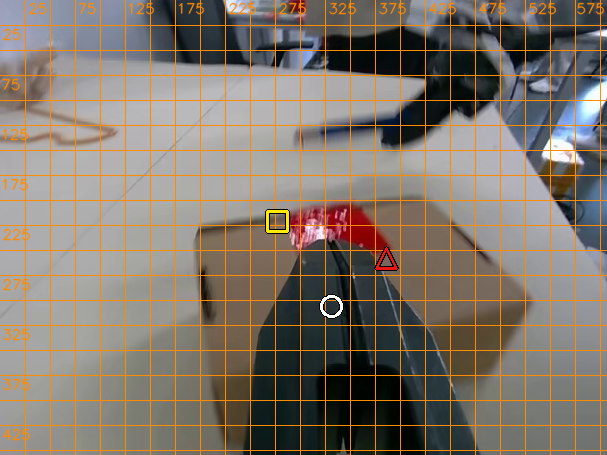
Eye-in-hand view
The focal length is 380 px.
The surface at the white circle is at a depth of 6.4 centimeters.
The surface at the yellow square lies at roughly 22.4 centimeters from the camera.
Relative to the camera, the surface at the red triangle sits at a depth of 19.9 centimeters.
